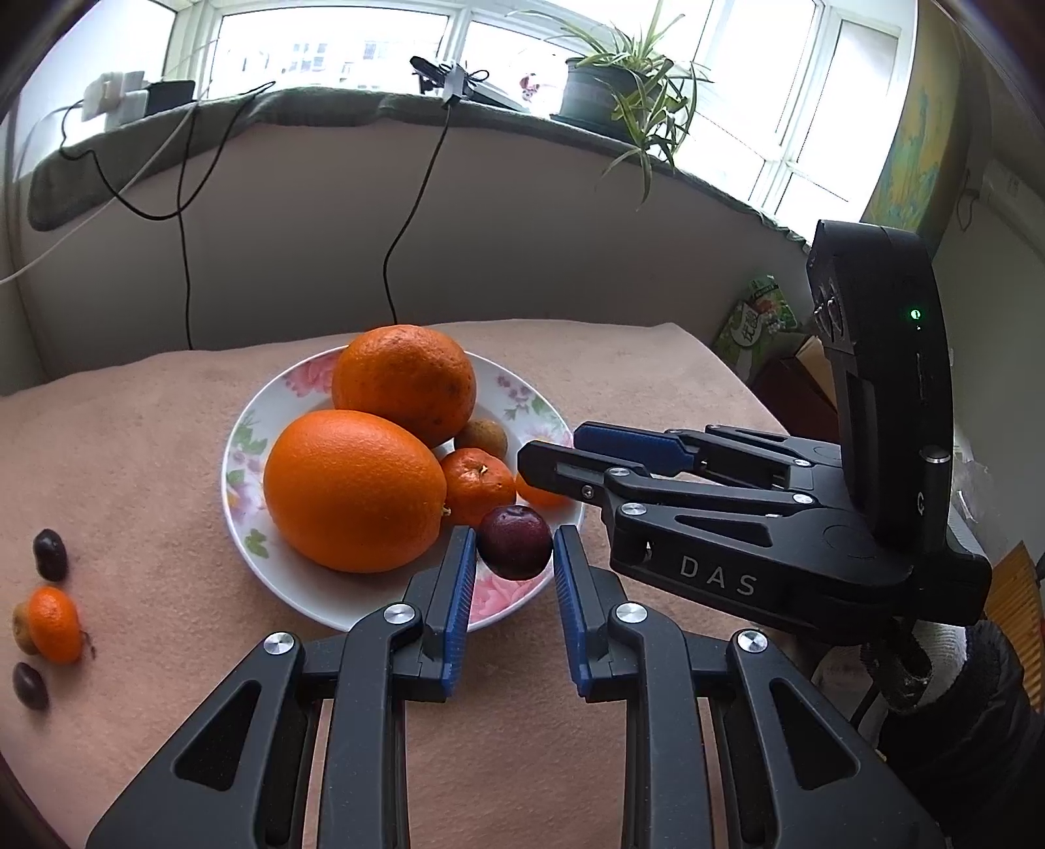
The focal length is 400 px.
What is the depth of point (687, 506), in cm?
11.0
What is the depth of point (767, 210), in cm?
148.2
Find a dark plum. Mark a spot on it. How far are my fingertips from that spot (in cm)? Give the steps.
Where the fingertips would meet: pixel (513, 539), depth ≈ 13.1 cm
Dark plum: pixel (514, 541), depth ≈ 11.8 cm
Forward = object depth - fingertip depth = 11.8 - 13.1 = -1.3 cm
Right of the fingertips ≈ 0.0 cm
Down from the fingertips ≈ -0.3 cm
Distance = √(forward² + right² + down²) = √((-1.3)² + 0.0² + (-0.3)²) = 1.3 cm
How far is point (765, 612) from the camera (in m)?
0.08
